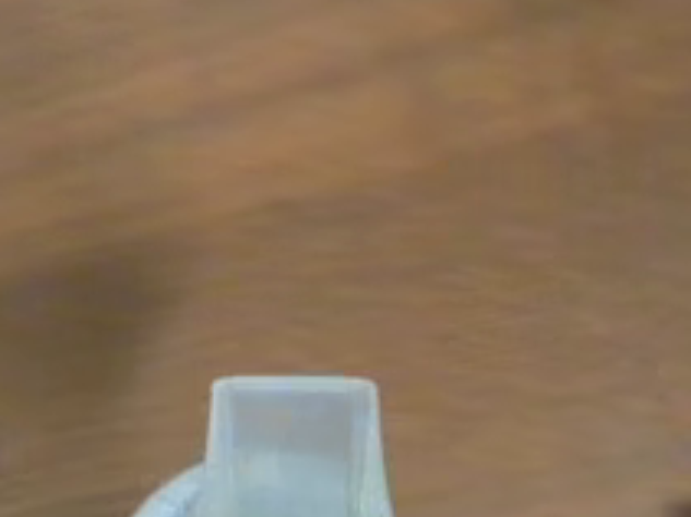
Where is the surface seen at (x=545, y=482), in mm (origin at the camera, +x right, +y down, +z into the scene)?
(69, 79, 380)

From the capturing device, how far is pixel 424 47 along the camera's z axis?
16.14 inches

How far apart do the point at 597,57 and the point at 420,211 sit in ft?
0.277

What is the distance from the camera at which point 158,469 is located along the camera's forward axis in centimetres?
39.3

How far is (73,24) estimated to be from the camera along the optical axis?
0.426 metres

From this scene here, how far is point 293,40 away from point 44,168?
0.110m

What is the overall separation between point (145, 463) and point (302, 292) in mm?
88

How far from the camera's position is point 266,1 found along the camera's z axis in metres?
0.419

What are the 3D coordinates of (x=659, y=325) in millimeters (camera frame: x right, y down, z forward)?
(109, 24, 385)

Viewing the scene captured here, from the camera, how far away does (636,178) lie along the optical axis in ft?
1.294

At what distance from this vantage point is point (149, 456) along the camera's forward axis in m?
0.394

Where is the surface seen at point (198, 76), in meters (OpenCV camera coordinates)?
(-0.059, -0.071, 0.417)

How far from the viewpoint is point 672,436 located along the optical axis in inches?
14.90

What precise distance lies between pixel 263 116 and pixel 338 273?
0.068 meters

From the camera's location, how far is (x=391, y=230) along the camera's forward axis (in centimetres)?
40.0

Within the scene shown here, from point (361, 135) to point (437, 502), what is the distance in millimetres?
138

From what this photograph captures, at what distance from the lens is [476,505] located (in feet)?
1.249
